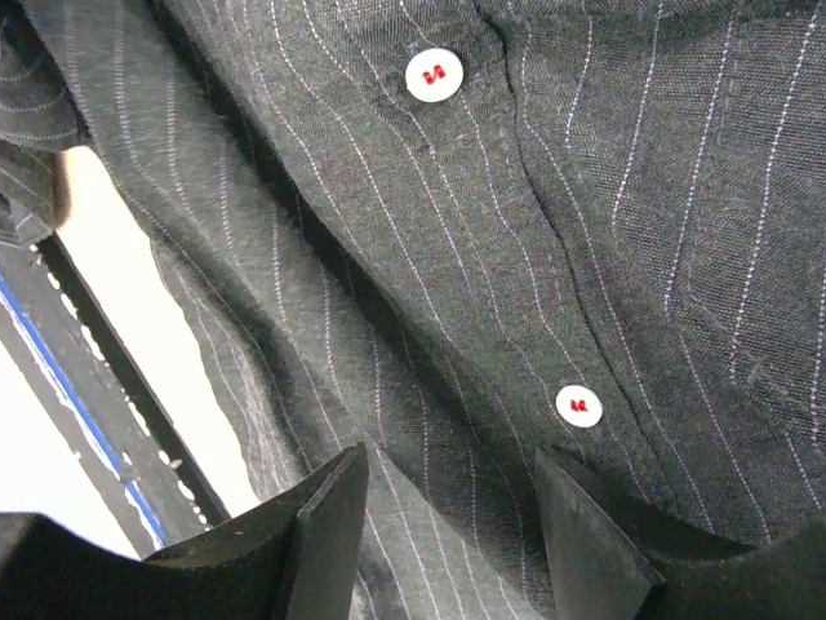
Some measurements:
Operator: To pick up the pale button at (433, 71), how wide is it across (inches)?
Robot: 0.5 inches
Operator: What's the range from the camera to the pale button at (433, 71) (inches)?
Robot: 4.9 inches
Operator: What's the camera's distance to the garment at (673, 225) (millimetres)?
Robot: 112 millimetres
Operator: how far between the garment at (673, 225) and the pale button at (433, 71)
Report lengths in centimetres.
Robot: 6.1 centimetres
